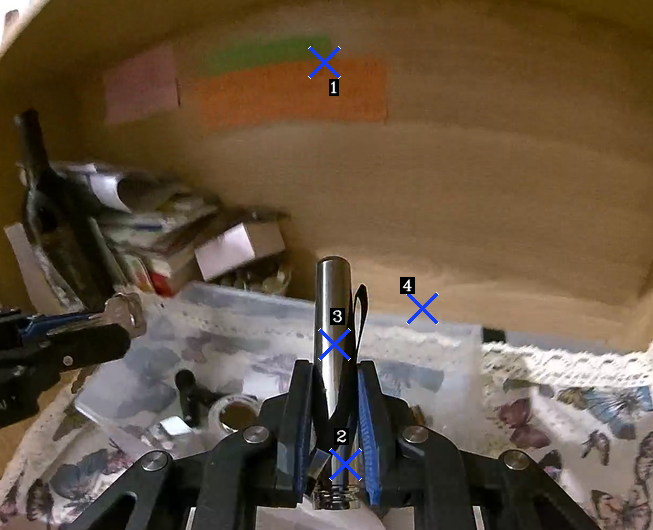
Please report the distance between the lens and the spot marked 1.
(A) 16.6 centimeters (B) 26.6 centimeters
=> B
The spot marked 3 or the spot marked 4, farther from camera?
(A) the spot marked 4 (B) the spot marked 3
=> A
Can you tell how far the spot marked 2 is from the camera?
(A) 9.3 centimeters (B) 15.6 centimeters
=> A
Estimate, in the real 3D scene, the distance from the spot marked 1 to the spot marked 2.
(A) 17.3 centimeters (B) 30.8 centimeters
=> B
